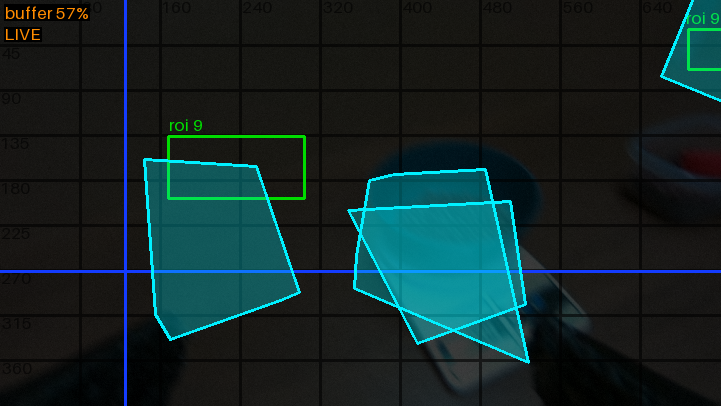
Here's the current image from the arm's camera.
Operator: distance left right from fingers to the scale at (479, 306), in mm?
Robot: right: 115 mm
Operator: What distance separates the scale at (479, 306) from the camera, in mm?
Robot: roughly 358 mm
